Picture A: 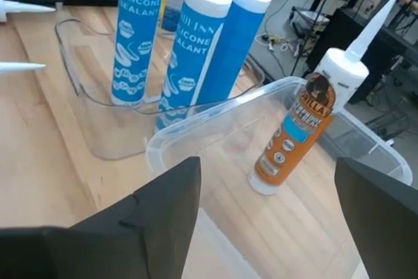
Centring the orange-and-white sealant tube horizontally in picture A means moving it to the left.
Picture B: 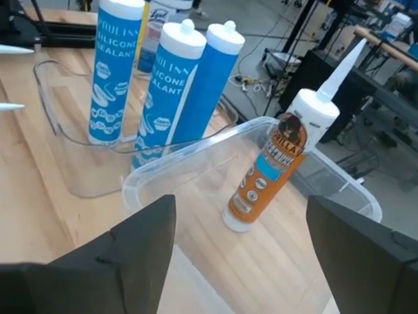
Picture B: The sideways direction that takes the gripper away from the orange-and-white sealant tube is left.
